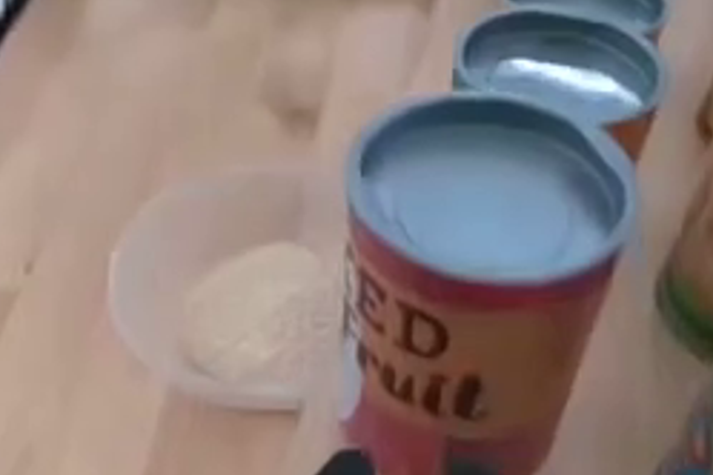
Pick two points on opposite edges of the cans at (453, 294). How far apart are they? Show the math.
Real size ≈ 5.4 cm
Edges: (356, 294), (605, 294)
Size in pixels = 605 − 356 = 249 px
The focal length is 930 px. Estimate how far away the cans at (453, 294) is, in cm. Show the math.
Distance from the camera = focal length × real size ÷ size in pixels = 930 × 5.4 ÷ 249 = 20.2 cm
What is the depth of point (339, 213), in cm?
53.5
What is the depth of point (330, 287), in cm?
48.6
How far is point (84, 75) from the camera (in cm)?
62.7
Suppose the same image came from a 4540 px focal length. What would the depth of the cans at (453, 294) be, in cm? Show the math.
Distance from the camera = focal length × real size ÷ size in pixels = 4540 × 5.4 ÷ 249 = 98.5 cm
